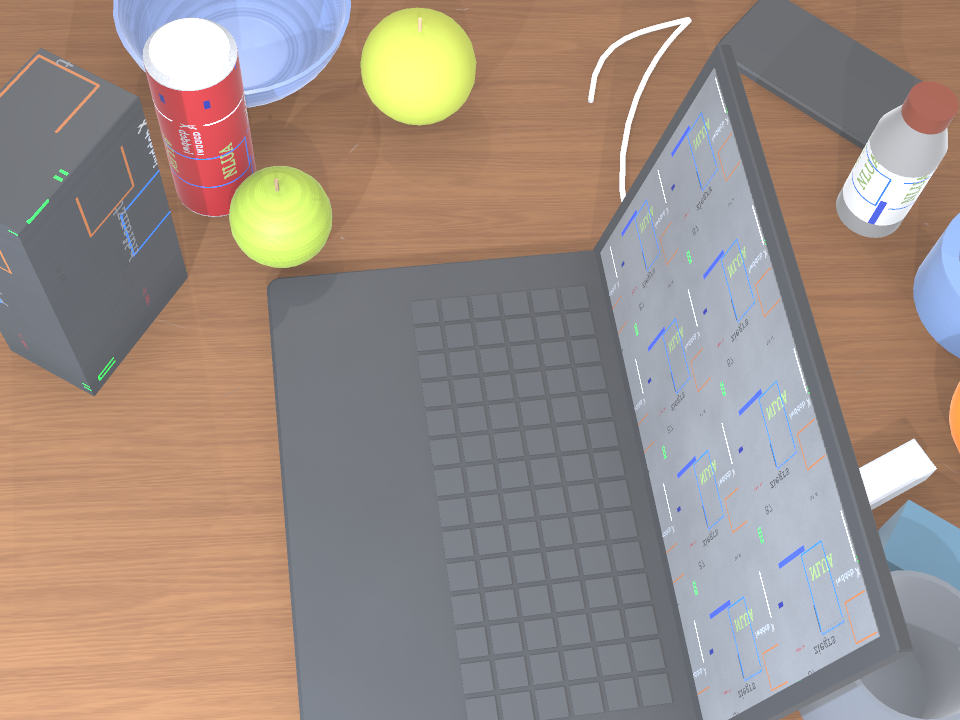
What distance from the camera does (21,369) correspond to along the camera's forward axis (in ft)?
2.495

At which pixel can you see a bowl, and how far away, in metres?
(257, 33), 0.888 metres

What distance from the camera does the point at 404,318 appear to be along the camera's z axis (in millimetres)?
780

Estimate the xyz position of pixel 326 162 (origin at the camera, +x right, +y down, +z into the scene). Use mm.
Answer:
(-103, -132, 845)

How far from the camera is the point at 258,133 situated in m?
0.853

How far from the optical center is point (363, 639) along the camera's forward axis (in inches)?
27.02

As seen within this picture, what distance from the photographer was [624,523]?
72.6 cm

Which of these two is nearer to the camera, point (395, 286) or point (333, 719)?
point (333, 719)

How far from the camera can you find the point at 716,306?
2.138 feet

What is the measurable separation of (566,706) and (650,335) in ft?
0.701

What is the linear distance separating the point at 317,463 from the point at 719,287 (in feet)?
0.829

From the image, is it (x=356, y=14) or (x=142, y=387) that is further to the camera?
(x=356, y=14)

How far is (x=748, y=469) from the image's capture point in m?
0.621

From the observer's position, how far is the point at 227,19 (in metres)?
0.892

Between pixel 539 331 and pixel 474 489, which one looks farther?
pixel 539 331

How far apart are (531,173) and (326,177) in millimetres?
138

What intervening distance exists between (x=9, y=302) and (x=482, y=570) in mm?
299

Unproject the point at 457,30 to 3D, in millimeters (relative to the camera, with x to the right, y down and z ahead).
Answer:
(-15, -215, 823)
